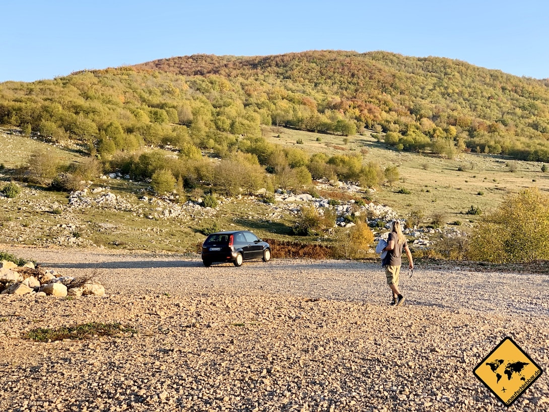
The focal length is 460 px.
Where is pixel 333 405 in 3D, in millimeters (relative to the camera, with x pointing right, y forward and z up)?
(547, 4262, -1863)

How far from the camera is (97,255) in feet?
70.2

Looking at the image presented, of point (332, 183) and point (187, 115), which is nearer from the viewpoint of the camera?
point (332, 183)

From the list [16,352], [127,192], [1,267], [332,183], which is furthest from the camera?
[332,183]

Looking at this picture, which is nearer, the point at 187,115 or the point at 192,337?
the point at 192,337

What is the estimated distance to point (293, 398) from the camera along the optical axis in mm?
4441

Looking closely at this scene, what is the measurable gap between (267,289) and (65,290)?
4.68m

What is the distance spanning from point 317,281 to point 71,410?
966 centimetres

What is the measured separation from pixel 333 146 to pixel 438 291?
65.6 metres

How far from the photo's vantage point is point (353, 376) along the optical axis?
5.01 metres

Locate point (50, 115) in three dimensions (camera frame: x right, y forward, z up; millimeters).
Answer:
(-25988, 52906, 10529)

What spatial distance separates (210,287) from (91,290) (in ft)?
9.76

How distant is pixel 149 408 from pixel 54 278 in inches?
308

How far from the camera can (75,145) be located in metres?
49.4

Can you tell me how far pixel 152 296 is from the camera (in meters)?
9.59

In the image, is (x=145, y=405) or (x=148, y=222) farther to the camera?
(x=148, y=222)

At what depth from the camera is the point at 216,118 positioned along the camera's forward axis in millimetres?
76688

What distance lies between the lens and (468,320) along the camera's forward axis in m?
7.59

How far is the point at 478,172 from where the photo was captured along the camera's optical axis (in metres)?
70.1

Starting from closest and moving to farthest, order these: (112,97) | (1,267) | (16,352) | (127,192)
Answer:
1. (16,352)
2. (1,267)
3. (127,192)
4. (112,97)

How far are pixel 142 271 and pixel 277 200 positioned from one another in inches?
1034

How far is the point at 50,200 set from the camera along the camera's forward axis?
33.2 metres

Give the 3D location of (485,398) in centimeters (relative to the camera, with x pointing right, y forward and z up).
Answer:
(205, 445, -187)
